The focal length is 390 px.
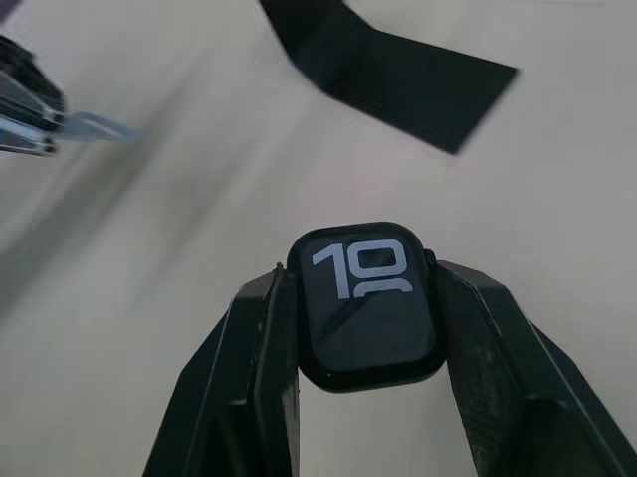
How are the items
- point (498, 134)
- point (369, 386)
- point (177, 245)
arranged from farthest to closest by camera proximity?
point (177, 245) → point (498, 134) → point (369, 386)

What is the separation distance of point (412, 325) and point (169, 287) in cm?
16.8

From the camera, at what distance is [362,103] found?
0.733 ft

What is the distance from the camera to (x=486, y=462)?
67 millimetres

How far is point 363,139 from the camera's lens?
0.700 feet

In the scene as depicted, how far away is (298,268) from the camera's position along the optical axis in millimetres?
94

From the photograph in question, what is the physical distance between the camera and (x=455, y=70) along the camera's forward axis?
0.208 m

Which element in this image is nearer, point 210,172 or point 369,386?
point 369,386

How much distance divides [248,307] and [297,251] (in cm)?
2.6

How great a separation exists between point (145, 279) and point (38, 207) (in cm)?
15.3

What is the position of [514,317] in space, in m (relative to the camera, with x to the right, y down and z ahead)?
(0.034, 0.014, 0.067)

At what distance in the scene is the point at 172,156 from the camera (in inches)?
10.58

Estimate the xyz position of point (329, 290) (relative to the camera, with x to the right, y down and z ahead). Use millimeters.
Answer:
(3, 13, 92)

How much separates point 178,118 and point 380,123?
155 mm

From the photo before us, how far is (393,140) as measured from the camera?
205 mm

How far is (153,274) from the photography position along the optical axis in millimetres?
229

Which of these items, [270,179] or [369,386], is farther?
[270,179]

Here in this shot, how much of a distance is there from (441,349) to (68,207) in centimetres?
30.2

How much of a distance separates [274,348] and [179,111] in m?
0.264

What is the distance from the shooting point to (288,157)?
228mm

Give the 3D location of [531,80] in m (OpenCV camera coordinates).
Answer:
(0.104, -0.076, 0.188)

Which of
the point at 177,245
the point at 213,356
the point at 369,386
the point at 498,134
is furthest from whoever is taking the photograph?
the point at 177,245
